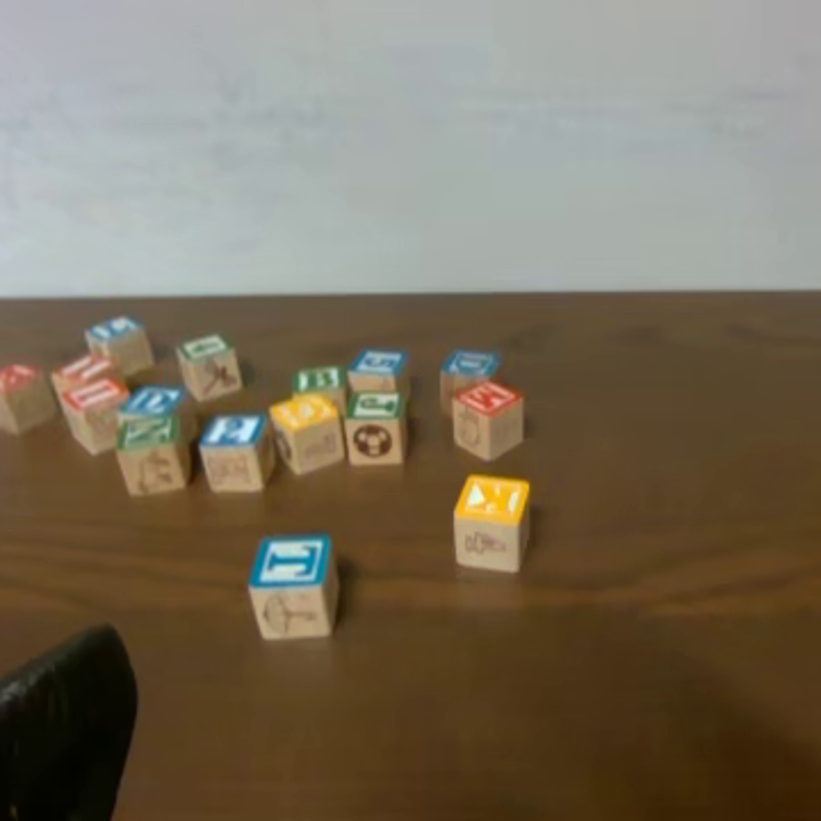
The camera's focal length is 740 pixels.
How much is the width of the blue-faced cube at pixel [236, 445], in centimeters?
Roughly 3.7 cm
